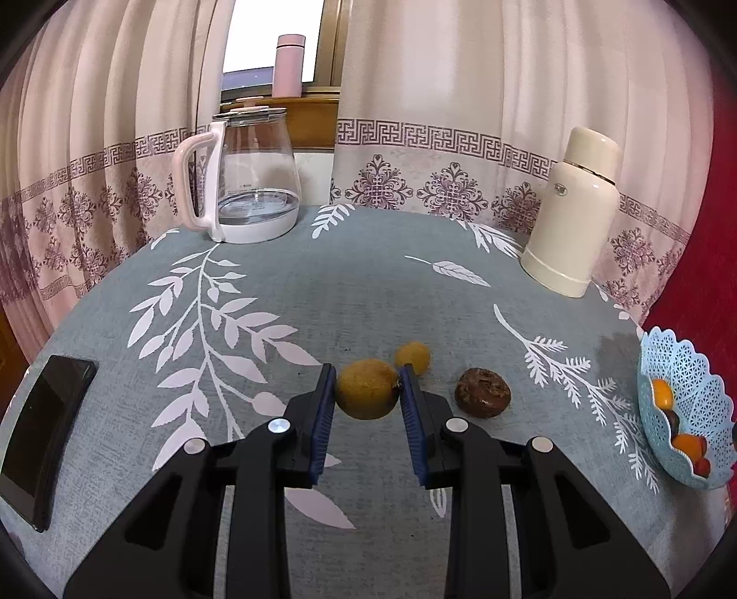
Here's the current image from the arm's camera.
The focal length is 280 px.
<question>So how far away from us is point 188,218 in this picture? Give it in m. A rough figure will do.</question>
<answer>0.30m from the camera.</answer>
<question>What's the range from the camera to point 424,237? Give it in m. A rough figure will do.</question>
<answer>Roughly 0.42m.</answer>
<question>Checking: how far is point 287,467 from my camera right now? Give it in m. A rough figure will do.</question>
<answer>I'd estimate 0.06m.</answer>
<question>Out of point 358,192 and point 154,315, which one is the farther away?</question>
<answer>My answer is point 358,192.</answer>
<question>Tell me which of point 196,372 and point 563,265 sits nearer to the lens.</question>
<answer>The closer one is point 196,372.</answer>
